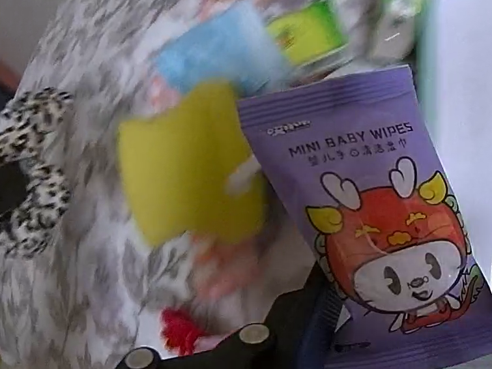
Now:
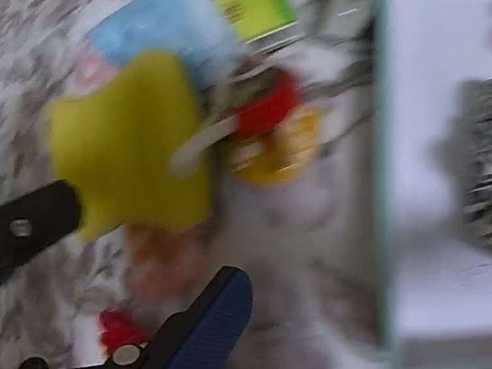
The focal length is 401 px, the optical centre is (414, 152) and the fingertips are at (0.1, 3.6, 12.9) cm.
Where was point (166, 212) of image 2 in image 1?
[225, 223]
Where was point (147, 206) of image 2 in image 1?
[208, 218]
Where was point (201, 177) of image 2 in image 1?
[256, 192]
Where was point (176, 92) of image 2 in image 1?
[233, 118]
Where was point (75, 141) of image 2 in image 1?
[143, 159]
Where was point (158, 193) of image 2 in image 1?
[218, 207]
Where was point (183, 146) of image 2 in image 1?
[240, 166]
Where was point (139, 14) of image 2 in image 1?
[198, 41]
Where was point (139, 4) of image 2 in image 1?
[198, 32]
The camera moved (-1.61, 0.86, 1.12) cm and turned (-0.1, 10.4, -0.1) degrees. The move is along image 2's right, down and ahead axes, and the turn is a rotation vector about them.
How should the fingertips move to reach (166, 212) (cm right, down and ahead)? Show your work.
In image 1: (225, 223)
Lens distortion: too large to triangulate
Depth ≈ 13.9 cm
Right of the camera ≈ -10.1 cm
Down from the camera ≈ 2.4 cm
From the fingertips = (right, down, depth) - fingertips = (-10.1, 2.4, 13.9) - (0.1, 3.6, 12.9) = (-10.2, -1.2, 1.0) cm
Would the fingertips close on that exact spot? no
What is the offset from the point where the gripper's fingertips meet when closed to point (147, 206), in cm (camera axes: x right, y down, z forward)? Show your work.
In image 1: (208, 218)
Lens distortion: too large to triangulate
Depth ≈ 13.5 cm
Right of the camera ≈ -10.8 cm
Down from the camera ≈ 2.2 cm
From the fingertips = (right, down, depth) - fingertips = (-10.8, 2.2, 13.5) - (0.1, 3.6, 12.9) = (-10.9, -1.4, 0.6) cm
Would the fingertips close on that exact spot? no
